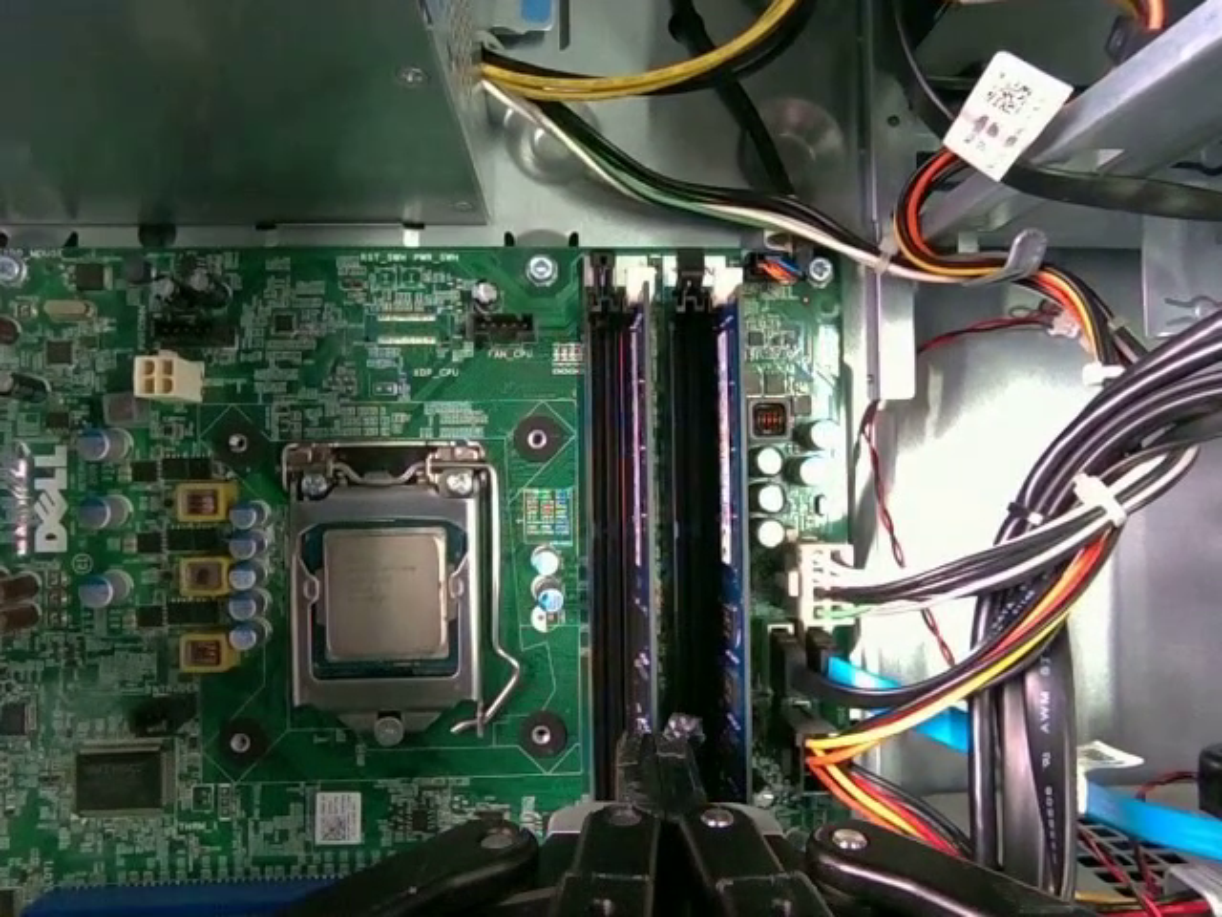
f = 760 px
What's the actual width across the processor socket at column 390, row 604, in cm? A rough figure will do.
3
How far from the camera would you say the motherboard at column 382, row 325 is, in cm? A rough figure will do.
19
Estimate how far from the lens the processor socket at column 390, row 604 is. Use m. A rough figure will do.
0.19
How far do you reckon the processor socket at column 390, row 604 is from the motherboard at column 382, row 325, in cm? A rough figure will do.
7
